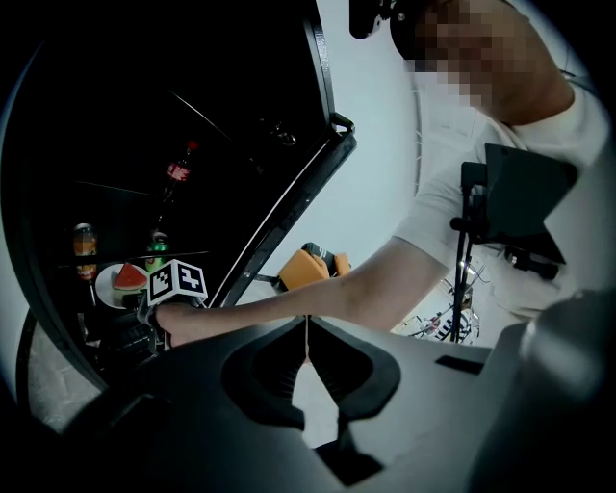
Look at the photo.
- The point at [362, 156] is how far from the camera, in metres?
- Close to 1.088 m.
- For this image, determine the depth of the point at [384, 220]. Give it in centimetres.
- 218.2 cm from the camera.
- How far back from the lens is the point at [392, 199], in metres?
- Somewhere near 1.904 m.
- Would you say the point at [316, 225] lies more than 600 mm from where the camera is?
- yes
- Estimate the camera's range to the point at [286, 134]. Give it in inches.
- Depth: 9.4 in.
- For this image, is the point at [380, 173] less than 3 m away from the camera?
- yes
